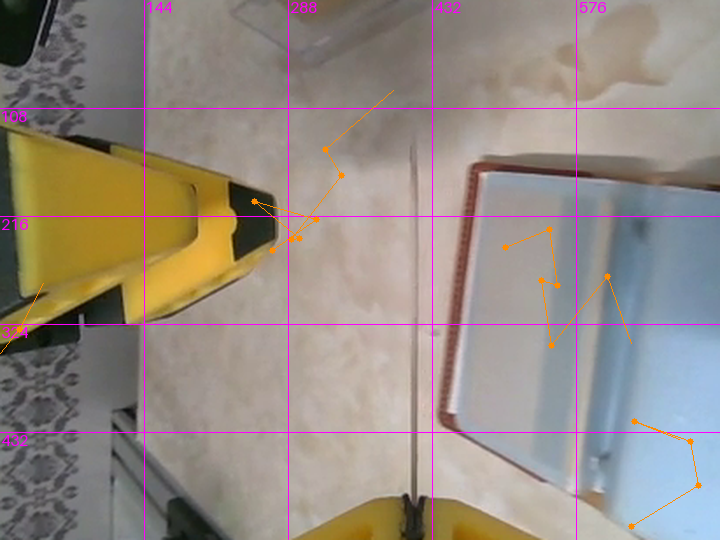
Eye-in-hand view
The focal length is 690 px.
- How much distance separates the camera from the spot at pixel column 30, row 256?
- Looks like 5.9 in.
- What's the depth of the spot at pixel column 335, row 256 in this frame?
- Roughly 13.8 in.
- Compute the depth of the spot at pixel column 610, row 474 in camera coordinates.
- It's about 7.7 in away.
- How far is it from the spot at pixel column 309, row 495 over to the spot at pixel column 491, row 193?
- I'd say 8.4 in.
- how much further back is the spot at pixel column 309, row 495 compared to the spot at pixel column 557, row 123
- About 5.8 in further away.
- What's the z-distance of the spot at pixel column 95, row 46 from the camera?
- I'd estimate 27.5 in.
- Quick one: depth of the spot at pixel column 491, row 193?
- Estimated at 9.5 in.
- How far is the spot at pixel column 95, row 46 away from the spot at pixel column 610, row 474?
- 26.2 in
